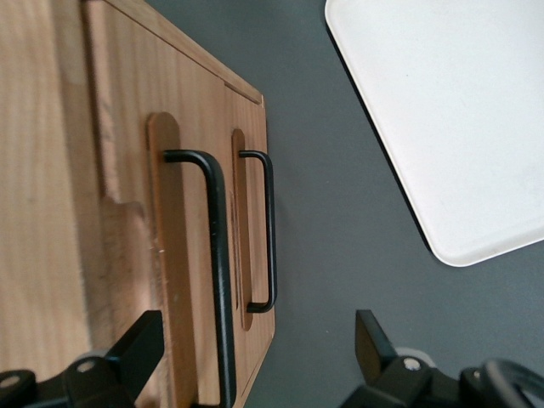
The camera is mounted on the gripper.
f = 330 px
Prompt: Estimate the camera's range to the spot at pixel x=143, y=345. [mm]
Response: 121

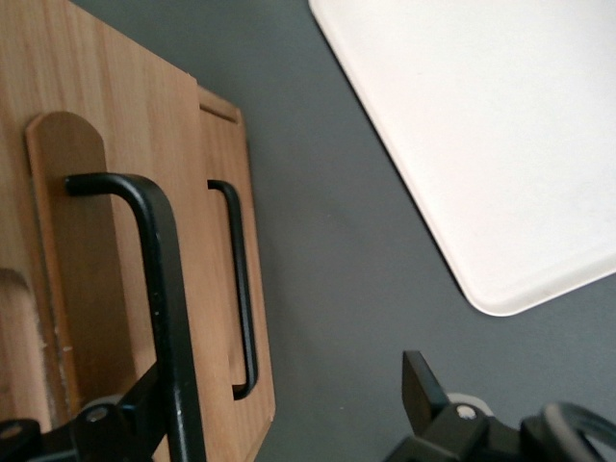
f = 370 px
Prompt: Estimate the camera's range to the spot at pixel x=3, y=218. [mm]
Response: 118

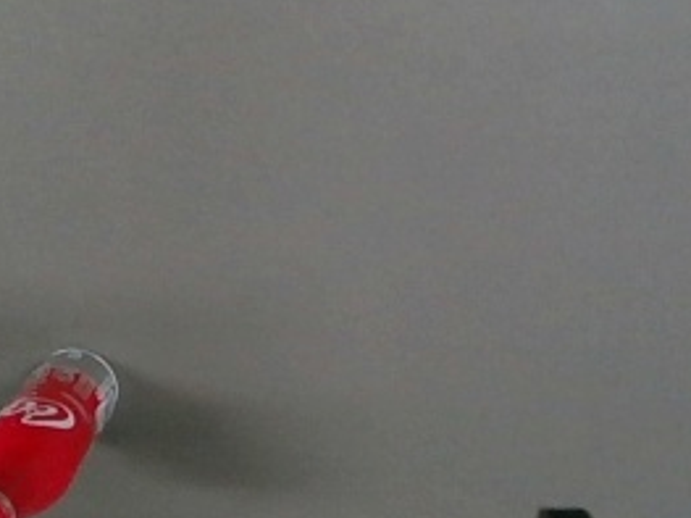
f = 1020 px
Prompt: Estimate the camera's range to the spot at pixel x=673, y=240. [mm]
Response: 617

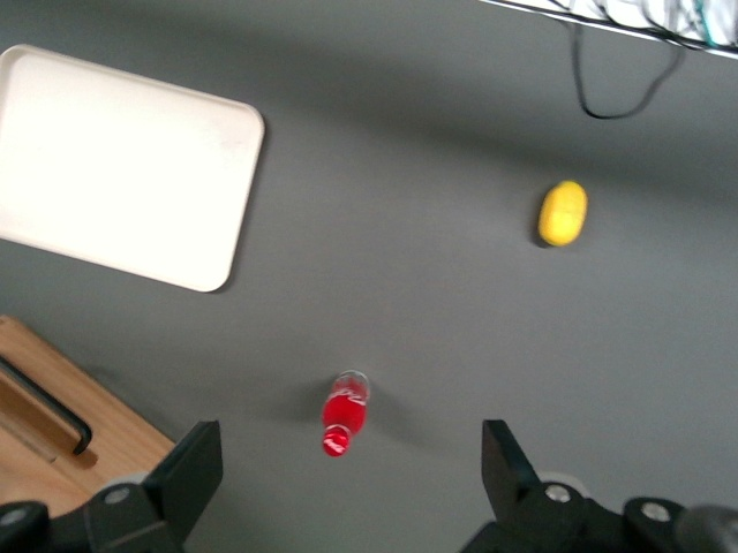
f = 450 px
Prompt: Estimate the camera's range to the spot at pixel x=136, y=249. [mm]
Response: 636

